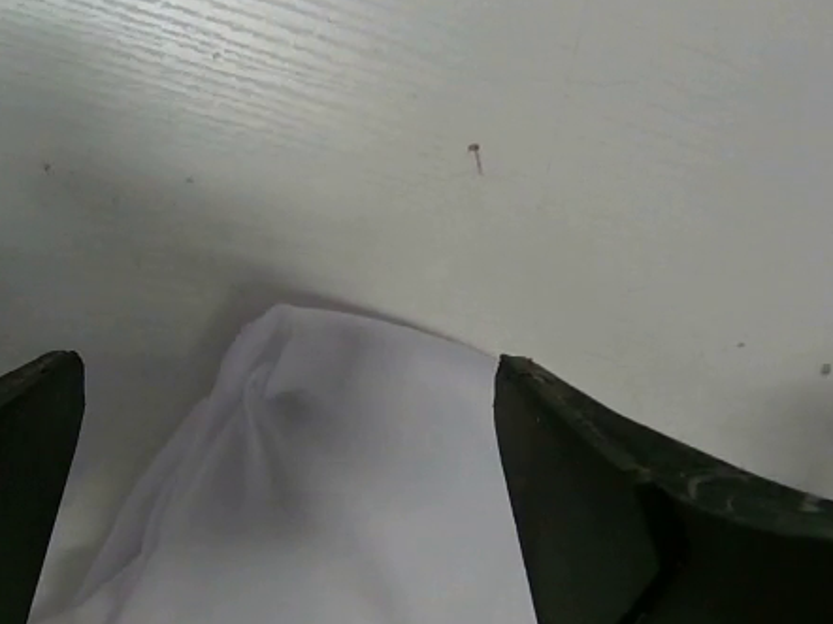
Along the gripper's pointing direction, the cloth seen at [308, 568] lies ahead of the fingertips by 0.005 m.
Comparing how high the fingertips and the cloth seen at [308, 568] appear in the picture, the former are higher.
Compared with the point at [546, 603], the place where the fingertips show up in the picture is higher.
